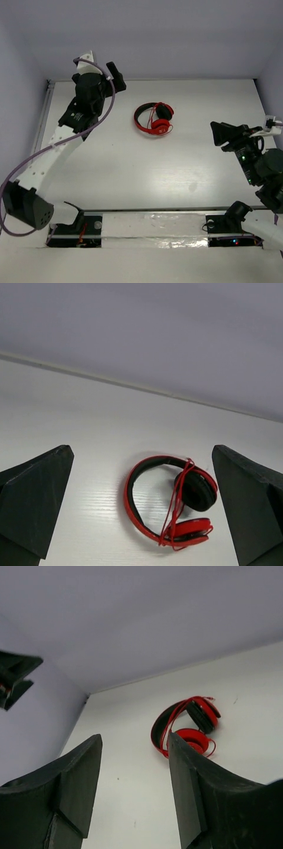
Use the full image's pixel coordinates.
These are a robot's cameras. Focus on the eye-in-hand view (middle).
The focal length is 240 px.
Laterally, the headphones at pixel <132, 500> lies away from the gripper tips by 2.9cm to the left.
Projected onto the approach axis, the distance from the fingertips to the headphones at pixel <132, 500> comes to 8.8cm.
